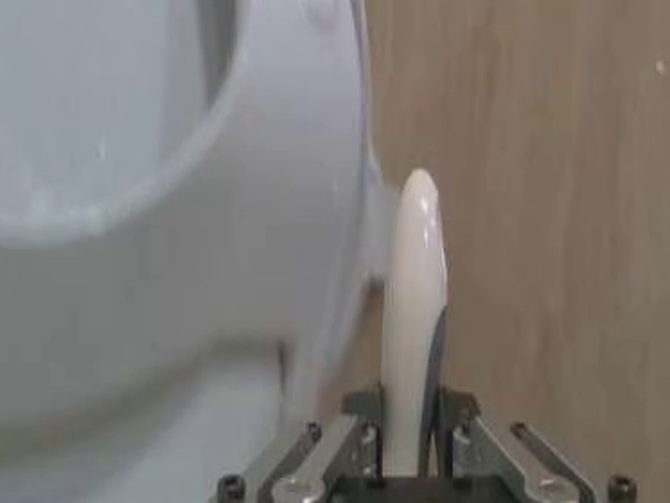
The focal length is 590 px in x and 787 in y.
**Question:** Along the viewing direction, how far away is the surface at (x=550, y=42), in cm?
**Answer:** About 60.4 centimeters.

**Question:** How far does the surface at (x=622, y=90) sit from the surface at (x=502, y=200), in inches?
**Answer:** The distance is about 6.0 inches.

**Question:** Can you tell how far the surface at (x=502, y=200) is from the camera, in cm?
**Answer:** About 63.5 centimeters from the camera.

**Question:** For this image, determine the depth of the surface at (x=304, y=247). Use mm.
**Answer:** Looks like 329 millimeters.

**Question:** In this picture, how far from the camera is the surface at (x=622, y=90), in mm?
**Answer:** The camera is 546 millimeters from the surface at (x=622, y=90).

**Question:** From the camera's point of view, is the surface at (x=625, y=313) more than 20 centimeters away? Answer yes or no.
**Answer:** yes

